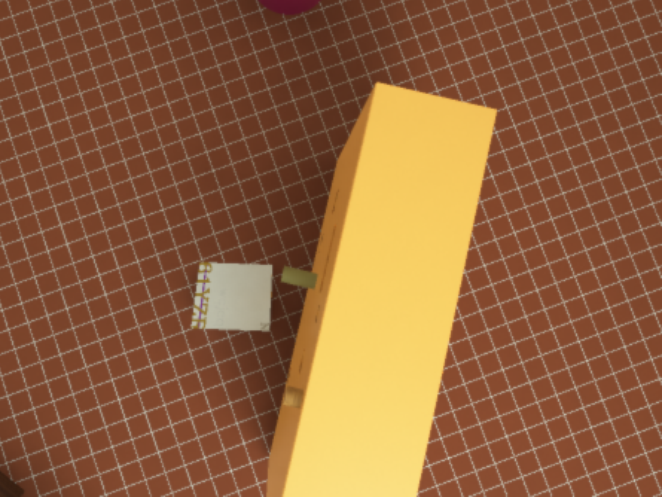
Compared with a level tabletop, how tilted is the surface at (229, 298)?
Around 37 degrees.

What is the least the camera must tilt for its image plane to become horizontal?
Around 5 degrees.

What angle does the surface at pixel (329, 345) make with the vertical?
Around 90 degrees.

